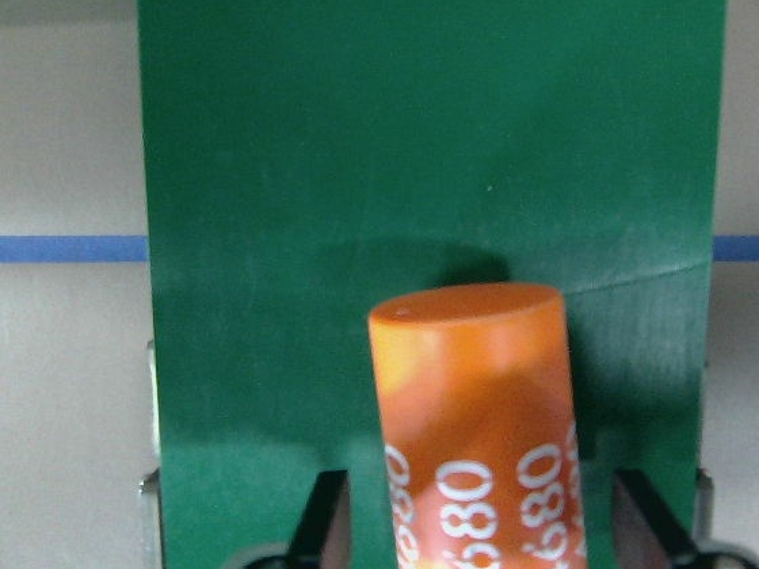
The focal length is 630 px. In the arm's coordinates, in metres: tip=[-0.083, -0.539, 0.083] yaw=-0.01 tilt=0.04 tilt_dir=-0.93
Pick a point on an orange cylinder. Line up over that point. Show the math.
Orange cylinder: pixel (470, 358)
Where the gripper would land: (485, 494)
Error right in the picture ~ -0.005 m
Error up in the picture ~ 0.044 m
Picture right, in the arm's axes = (cos(yaw), sin(yaw)) = (cos(-0.01), sin(-0.01)) = (1.000, -0.010)
Picture up, in the arm's axes = (-sin(yaw), cos(yaw)) = (0.010, 1.000)
Move = error right * picture right + error up * picture up = -0.005 * (1.000, -0.010) + 0.044 * (0.010, 1.000) = (-0.005, 0.044) m
Target = tip + move = (-0.083, -0.539) + (-0.005, 0.044) = (-0.088, -0.495) m
Distance to move = sqrt((-0.005)**2 + 0.044**2) = 0.044 m
Lined up to begin with (within 0.02 m)? 0.044 >= 0.02, so no
